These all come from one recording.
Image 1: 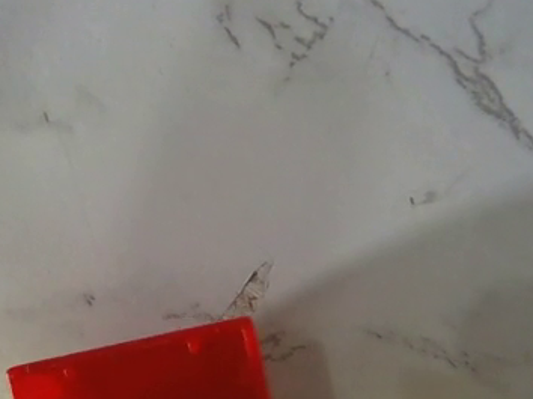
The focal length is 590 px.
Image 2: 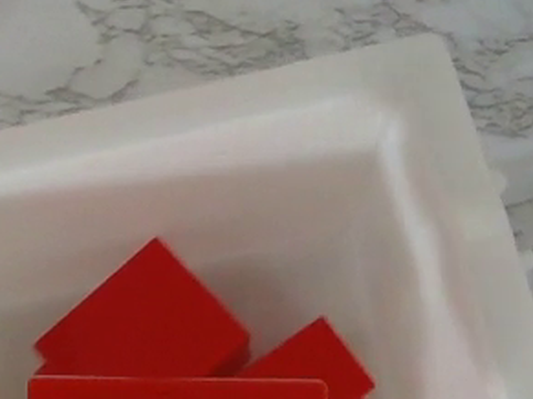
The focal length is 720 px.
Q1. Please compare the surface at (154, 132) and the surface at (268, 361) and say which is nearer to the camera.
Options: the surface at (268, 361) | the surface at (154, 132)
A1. the surface at (154, 132)

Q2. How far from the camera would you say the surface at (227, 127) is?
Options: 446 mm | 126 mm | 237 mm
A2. 126 mm

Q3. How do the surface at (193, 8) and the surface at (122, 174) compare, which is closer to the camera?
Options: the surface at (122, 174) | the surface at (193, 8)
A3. the surface at (122, 174)

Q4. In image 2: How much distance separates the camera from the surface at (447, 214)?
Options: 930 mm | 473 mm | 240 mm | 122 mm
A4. 122 mm

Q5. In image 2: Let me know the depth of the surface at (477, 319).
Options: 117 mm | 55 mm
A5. 117 mm

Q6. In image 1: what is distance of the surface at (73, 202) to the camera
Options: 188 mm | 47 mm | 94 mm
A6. 94 mm

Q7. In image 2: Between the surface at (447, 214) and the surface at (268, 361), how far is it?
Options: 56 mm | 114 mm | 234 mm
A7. 56 mm

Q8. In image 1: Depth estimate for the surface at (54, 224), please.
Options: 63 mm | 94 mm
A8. 94 mm

